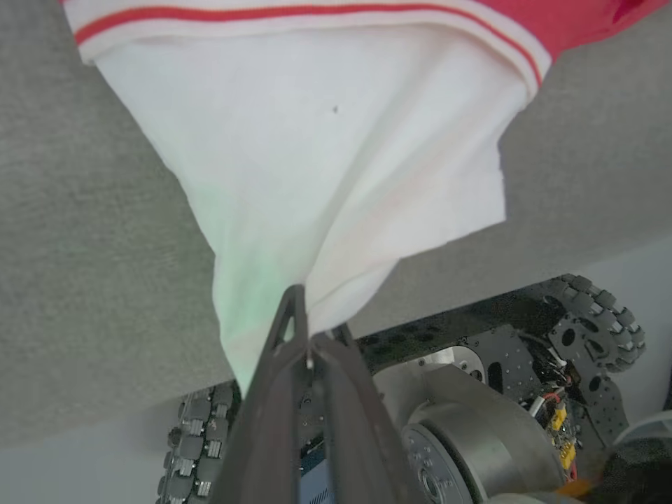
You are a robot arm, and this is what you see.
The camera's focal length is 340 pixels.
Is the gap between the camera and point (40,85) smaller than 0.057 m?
No
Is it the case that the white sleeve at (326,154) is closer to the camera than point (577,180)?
Yes
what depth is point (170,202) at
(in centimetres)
13.0 cm.
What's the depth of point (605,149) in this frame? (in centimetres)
Close to 18.2 cm.
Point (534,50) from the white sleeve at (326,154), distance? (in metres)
Around 0.094 m.
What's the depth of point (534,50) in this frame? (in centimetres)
13.4 cm from the camera.
